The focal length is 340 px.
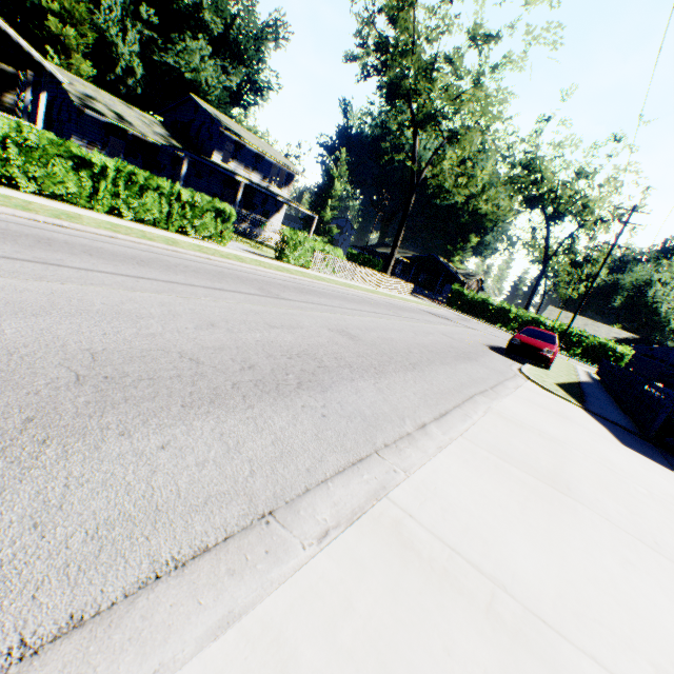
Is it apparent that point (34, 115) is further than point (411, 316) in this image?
Yes

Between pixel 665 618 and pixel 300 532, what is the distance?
2.73 meters

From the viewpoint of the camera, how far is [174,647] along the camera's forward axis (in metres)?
1.30

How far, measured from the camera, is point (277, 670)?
1.34 metres

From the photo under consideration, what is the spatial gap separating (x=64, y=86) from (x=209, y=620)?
105 feet

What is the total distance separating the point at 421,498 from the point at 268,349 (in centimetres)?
291

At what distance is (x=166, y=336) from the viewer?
3998mm

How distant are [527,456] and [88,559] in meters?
4.65

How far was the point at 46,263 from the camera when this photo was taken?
16.1ft

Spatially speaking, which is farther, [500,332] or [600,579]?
[500,332]

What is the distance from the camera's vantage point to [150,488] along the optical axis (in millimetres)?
1938

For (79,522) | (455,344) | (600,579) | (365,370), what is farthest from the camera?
(455,344)

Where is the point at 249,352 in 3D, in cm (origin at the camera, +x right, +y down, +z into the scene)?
(-116, 20, 445)

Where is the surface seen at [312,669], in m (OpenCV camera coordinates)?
(-0.10, 1.36, 1.38)

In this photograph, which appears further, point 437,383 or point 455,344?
point 455,344

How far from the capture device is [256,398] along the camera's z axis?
11.0ft

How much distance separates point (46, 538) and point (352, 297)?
14.1 meters

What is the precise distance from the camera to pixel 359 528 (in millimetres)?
2203

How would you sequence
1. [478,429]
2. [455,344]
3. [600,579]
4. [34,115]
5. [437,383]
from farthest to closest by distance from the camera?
[34,115] → [455,344] → [437,383] → [478,429] → [600,579]

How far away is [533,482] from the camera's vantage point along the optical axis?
3732 mm

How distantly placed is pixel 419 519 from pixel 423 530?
95 mm

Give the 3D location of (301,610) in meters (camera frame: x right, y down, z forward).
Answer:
(-0.17, 1.29, 1.59)

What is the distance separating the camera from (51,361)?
2730mm
